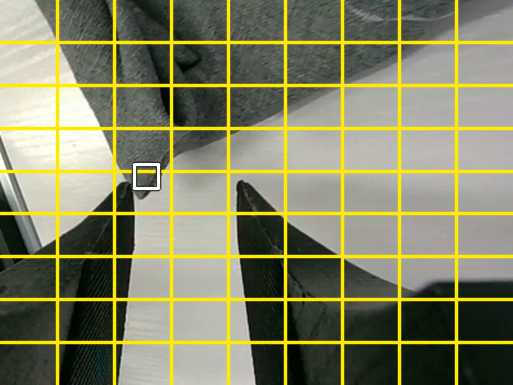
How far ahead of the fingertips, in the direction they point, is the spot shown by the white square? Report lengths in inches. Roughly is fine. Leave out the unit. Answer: 1
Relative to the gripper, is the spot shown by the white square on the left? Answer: Yes
